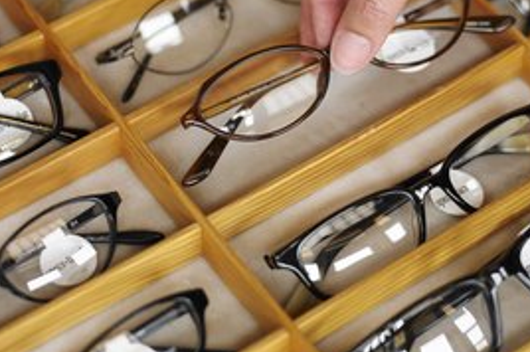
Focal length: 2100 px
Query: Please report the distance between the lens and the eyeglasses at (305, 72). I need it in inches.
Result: 31.4 in.
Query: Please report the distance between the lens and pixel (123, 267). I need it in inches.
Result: 28.8 in.
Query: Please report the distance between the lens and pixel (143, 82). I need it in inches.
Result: 31.8 in.
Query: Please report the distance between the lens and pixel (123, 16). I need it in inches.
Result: 32.3 in.
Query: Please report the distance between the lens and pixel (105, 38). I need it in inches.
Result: 32.2 in.
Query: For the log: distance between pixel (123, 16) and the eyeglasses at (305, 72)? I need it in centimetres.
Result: 7.8 cm.
